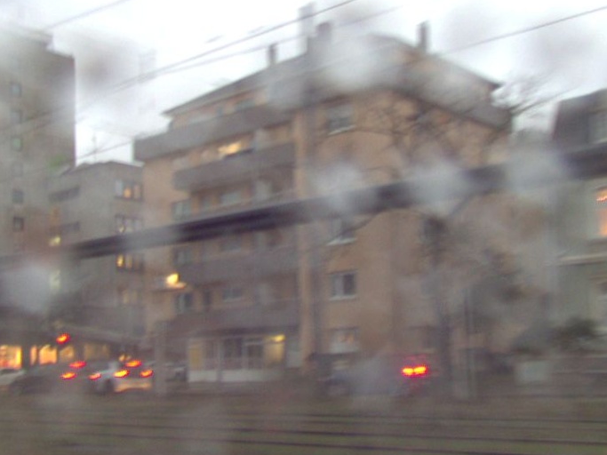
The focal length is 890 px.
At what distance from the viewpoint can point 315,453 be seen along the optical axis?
353 inches

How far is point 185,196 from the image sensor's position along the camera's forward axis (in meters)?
54.4

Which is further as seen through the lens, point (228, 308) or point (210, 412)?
point (228, 308)

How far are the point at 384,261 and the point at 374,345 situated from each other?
3902mm

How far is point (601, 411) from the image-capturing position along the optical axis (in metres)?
14.4

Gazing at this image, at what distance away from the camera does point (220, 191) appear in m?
52.3

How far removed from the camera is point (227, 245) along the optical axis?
51.9m

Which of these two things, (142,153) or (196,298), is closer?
(196,298)

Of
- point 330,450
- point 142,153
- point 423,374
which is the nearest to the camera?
point 330,450

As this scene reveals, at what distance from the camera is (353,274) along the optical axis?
4426cm

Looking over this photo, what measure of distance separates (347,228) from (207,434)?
26.9 m

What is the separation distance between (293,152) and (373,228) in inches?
264

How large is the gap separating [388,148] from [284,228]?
26.9ft

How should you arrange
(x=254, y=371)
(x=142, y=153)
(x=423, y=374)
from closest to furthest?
(x=423, y=374), (x=254, y=371), (x=142, y=153)

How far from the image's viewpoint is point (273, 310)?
46860 mm

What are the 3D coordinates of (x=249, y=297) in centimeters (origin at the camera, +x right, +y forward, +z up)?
(-308, 5022, -387)

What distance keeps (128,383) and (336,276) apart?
13.2m

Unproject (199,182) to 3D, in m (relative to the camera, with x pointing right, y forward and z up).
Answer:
(-5.99, 51.36, 2.46)

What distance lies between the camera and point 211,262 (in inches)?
2063

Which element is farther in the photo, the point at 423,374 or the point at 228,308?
the point at 228,308

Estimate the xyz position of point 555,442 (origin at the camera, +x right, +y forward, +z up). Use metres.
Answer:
(2.67, 9.36, -2.21)

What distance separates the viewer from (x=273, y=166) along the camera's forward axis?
4789cm

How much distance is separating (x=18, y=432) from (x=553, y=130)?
12564 millimetres
